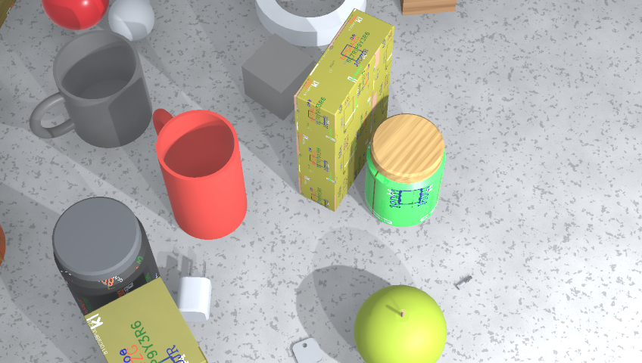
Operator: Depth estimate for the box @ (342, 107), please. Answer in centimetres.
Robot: 85.5
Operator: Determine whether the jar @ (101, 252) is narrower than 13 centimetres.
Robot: yes
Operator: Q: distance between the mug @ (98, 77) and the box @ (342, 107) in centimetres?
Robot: 29.8
